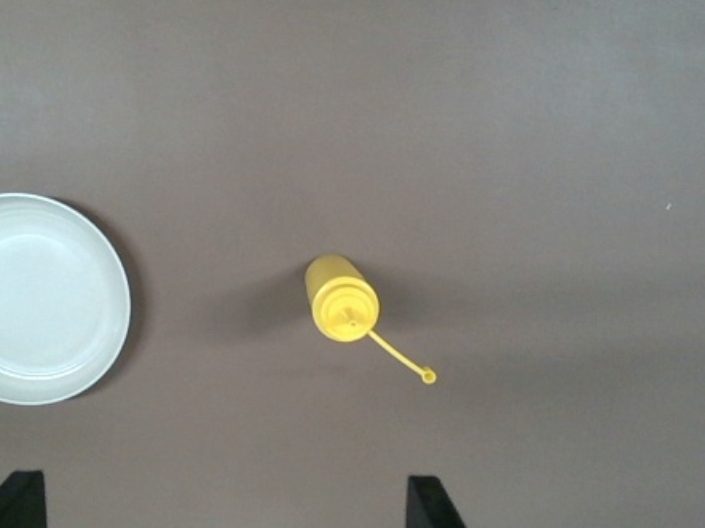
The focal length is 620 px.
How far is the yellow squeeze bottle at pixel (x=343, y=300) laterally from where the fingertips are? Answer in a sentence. To be in line with the yellow squeeze bottle at pixel (x=343, y=300), the fingertips should slide 64 mm right.
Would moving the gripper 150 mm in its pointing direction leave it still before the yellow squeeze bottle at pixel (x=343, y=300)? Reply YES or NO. YES
